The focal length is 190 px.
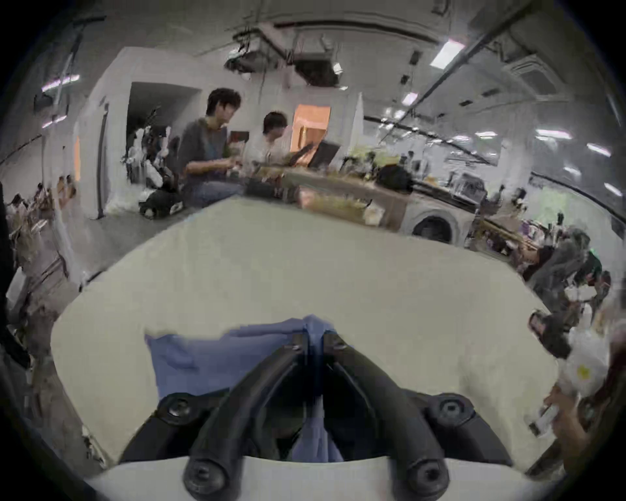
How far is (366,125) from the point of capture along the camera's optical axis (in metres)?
6.154

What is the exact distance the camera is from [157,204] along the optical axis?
1691mm

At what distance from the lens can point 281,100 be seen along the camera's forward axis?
179.24 inches

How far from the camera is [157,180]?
1702mm

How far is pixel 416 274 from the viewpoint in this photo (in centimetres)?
59.4

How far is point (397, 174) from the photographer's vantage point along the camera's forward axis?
1.063 metres

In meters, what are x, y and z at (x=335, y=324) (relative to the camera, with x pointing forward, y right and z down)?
(0.370, 0.046, 0.153)

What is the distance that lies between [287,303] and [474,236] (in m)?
1.595

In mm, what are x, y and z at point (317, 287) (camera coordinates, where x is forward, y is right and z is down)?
(464, 10, 91)

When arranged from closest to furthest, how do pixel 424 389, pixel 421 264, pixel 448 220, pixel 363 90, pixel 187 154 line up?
pixel 424 389, pixel 421 264, pixel 187 154, pixel 448 220, pixel 363 90

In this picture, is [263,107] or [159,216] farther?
[263,107]

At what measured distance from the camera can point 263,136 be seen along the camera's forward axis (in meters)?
1.408

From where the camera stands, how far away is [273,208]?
0.932m

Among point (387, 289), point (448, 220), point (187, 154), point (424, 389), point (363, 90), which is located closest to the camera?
point (424, 389)

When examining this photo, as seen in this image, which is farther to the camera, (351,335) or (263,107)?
(263,107)

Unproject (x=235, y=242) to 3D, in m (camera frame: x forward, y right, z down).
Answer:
(0.585, -0.258, -0.030)

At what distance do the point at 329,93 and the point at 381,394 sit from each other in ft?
21.854

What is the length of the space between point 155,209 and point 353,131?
5941mm

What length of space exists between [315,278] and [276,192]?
106.5 cm

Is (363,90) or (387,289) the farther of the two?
(363,90)

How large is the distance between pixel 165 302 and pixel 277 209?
27.63 inches

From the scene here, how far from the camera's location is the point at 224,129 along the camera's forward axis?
107.0cm

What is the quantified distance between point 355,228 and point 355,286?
1.484ft
